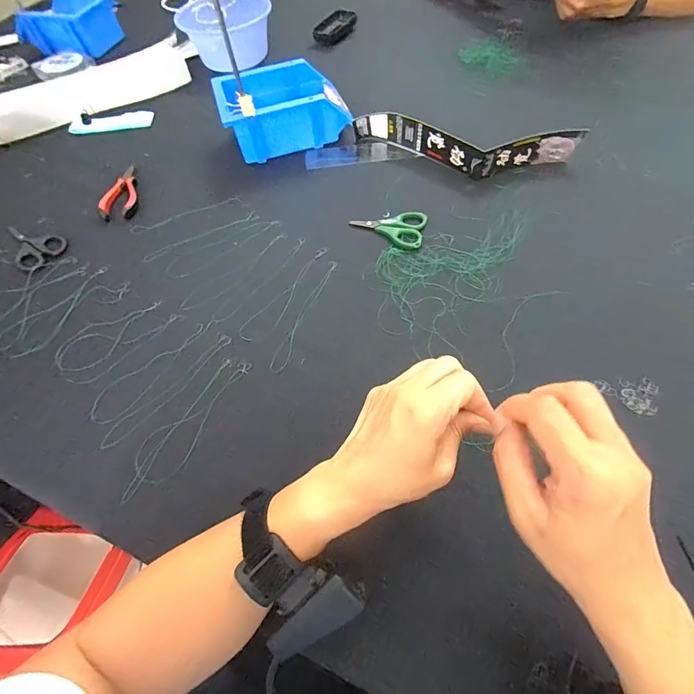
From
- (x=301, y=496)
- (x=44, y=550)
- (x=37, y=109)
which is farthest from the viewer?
(x=44, y=550)

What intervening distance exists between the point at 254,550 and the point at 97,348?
0.316 metres

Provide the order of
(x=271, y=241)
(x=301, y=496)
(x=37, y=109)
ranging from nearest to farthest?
(x=301, y=496)
(x=271, y=241)
(x=37, y=109)

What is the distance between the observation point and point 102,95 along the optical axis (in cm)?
66.7

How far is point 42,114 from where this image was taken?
657 millimetres

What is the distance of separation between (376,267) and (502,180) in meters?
0.234

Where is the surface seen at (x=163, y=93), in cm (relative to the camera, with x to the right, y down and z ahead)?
(-33.3, -46.5, 69.3)

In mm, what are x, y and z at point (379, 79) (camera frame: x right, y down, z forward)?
(63, -512, 711)

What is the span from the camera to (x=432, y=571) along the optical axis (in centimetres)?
32.7

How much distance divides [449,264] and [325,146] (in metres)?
0.292

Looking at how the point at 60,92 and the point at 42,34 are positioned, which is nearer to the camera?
the point at 60,92

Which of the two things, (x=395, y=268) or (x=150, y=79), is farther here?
(x=150, y=79)

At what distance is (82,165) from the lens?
0.584m

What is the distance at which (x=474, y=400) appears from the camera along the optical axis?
278 millimetres

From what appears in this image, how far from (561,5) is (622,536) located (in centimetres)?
86.9

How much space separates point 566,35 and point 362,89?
385mm

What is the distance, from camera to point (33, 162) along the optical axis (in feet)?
2.012

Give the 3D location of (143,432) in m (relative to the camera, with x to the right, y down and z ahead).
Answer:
(-0.198, 0.081, 0.391)

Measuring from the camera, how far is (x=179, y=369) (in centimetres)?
42.4

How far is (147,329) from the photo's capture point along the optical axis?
451 mm

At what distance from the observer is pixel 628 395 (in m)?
0.371

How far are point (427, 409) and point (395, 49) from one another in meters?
0.787

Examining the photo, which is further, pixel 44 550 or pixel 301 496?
pixel 44 550
